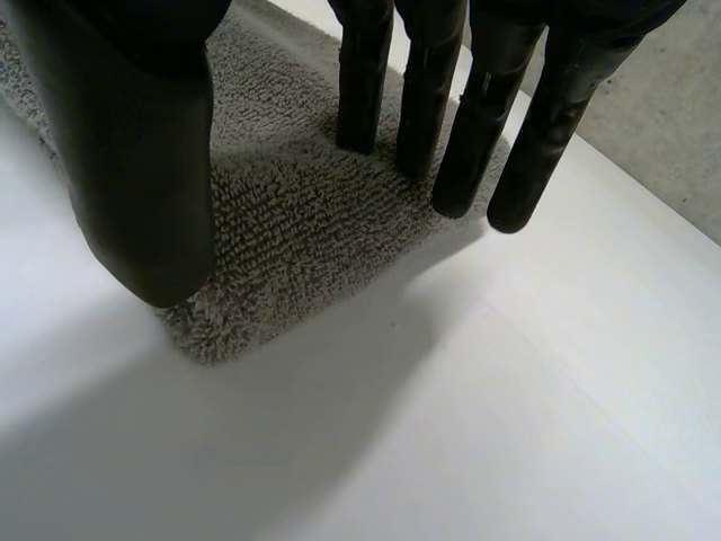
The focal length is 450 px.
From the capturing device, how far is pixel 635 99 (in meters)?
0.61

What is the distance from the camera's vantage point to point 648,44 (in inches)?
22.83

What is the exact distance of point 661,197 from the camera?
62.3 centimetres

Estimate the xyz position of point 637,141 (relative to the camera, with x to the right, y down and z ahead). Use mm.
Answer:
(396, -177, 621)

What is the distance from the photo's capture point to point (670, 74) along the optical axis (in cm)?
57.7

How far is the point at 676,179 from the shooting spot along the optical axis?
60.8 centimetres

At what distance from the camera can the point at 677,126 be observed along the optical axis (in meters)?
0.59

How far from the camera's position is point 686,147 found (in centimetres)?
59.0

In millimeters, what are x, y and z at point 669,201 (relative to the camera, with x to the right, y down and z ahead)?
(442, -93, 620)

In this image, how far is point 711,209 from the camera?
1.956 feet

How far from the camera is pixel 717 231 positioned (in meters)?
0.60
